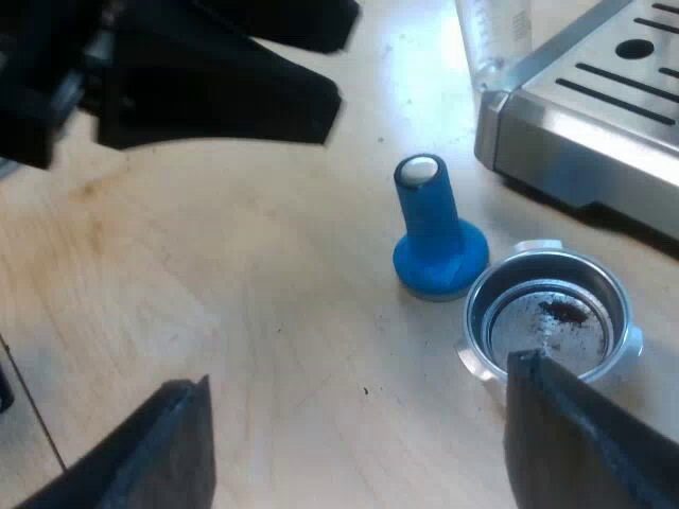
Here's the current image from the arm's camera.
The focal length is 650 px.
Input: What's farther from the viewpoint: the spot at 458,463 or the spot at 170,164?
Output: spot at 170,164
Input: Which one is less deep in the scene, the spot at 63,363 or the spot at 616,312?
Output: spot at 616,312
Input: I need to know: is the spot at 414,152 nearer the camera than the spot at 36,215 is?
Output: yes
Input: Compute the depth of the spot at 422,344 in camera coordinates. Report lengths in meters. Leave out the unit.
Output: 0.324
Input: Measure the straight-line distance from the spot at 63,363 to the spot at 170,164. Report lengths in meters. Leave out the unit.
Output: 0.173
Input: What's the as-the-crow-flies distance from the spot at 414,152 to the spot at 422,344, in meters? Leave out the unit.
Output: 0.149
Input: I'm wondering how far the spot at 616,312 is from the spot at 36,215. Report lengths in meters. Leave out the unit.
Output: 0.422
